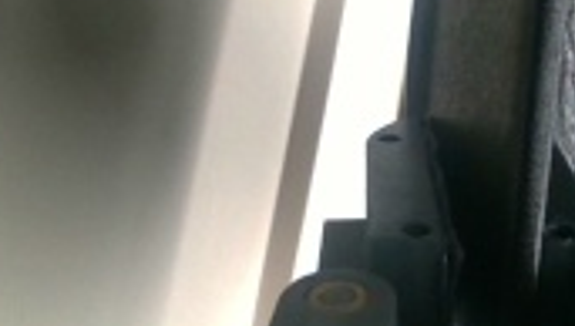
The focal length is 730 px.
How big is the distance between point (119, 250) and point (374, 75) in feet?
0.85

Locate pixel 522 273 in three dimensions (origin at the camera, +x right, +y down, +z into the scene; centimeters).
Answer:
(2.5, 1.2, 7.6)

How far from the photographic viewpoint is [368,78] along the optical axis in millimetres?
424

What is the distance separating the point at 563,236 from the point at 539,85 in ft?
0.06

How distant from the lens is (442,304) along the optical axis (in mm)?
81

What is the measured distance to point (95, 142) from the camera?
193 millimetres

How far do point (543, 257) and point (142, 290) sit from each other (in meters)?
0.17

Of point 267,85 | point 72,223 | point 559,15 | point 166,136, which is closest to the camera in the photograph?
point 559,15

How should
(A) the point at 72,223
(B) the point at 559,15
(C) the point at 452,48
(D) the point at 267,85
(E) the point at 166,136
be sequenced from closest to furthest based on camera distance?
(B) the point at 559,15, (C) the point at 452,48, (A) the point at 72,223, (E) the point at 166,136, (D) the point at 267,85

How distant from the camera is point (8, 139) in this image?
0.17 m

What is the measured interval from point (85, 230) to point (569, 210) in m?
0.14

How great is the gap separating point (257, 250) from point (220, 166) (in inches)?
2.17

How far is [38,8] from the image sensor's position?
0.17 meters

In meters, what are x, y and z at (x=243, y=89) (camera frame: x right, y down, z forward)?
(-0.015, -0.027, 0.267)

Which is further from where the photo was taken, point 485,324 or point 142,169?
point 142,169

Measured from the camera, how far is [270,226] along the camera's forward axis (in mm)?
308

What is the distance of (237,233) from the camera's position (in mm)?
280

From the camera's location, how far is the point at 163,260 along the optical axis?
23.3 cm

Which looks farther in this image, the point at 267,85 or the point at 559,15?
the point at 267,85

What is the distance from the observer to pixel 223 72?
251 mm

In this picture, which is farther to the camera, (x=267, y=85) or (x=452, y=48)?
(x=267, y=85)

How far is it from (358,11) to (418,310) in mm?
321

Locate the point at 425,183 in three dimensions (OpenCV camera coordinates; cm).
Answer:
(1.8, 0.3, 9.4)
